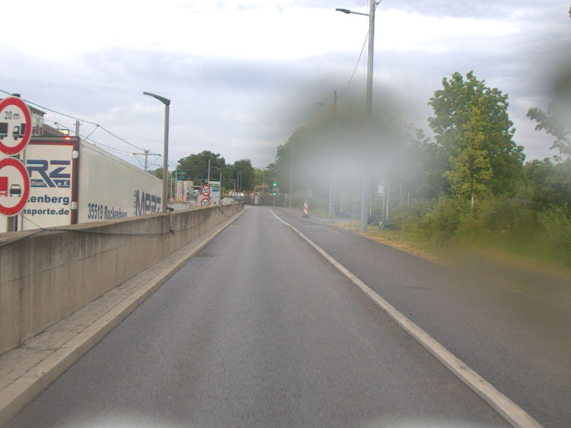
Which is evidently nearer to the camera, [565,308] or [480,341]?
[480,341]

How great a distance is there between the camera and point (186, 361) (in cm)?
671

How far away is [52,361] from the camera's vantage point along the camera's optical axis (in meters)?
6.20

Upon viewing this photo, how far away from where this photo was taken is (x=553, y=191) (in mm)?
22493

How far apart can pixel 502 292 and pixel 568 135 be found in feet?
56.3

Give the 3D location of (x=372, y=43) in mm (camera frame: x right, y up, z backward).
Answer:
(4093, 7661, -33643)

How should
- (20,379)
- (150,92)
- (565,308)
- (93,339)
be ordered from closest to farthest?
(20,379), (93,339), (565,308), (150,92)

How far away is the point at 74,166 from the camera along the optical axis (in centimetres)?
1484

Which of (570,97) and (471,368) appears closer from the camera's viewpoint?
(471,368)

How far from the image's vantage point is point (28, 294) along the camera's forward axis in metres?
6.71

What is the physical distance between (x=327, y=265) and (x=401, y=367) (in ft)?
33.7

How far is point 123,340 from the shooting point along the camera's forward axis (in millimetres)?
7590

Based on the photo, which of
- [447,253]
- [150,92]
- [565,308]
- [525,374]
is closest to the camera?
[525,374]

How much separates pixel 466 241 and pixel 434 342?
56.0ft

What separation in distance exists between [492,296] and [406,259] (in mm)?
7130

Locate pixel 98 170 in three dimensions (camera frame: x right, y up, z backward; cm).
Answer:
(-447, 98, -1702)

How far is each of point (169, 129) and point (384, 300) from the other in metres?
8.78

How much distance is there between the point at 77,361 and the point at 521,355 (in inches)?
165

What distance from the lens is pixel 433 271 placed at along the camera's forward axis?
1511 cm

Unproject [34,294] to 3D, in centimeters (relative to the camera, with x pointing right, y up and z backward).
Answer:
(-244, -75, -692)

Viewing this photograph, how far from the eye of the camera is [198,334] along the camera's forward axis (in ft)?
26.5

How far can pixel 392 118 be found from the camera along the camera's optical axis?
37.8 metres

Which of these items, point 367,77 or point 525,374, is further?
point 367,77
